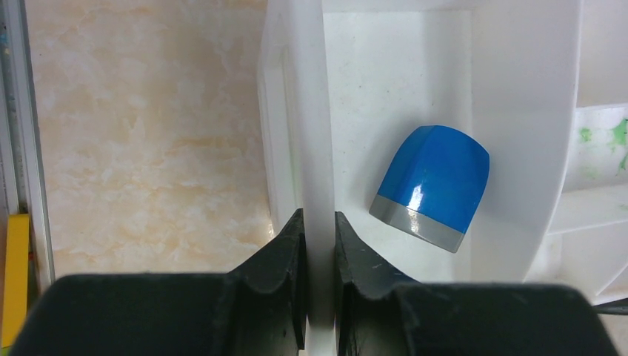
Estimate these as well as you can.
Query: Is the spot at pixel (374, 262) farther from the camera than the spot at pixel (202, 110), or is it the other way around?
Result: the spot at pixel (202, 110)
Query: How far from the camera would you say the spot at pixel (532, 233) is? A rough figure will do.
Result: 7 in
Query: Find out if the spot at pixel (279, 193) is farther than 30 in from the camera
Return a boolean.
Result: false
